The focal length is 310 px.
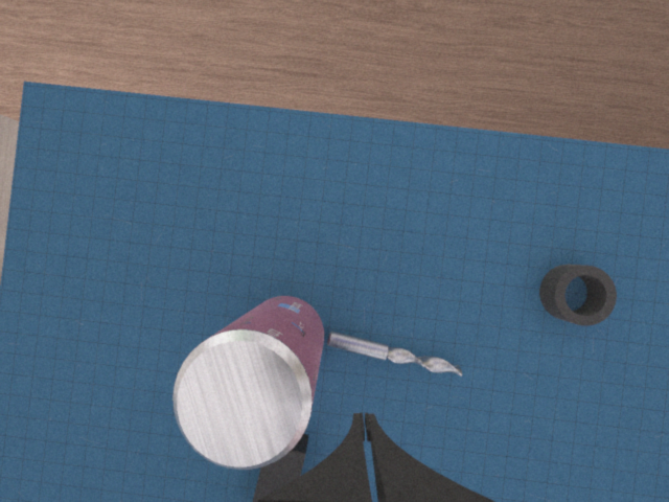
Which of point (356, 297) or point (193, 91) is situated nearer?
point (356, 297)

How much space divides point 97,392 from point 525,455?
1.207 ft

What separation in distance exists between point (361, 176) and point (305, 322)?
0.13 m

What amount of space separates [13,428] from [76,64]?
135.0cm

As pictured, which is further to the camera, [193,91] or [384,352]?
[193,91]

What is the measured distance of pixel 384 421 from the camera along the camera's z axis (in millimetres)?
263

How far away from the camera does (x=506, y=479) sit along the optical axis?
0.855 feet

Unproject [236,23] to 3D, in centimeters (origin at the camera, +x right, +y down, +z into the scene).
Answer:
(-34.9, -81.2, 110.6)

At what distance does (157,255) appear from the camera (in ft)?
0.88

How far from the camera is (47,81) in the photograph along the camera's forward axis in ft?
3.67

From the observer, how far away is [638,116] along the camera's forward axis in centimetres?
108.0

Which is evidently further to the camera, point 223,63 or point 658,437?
point 223,63

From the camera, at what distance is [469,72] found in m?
1.09

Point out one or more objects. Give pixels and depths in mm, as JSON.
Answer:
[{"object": "can", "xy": [252, 385], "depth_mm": 142}, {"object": "box", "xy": [281, 470], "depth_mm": 238}]

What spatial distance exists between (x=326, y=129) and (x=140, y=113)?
16.1 centimetres

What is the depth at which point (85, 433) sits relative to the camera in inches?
10.52

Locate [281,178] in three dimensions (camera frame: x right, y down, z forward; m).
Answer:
(-0.045, -0.062, 0.265)

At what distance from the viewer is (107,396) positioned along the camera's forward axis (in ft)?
0.88
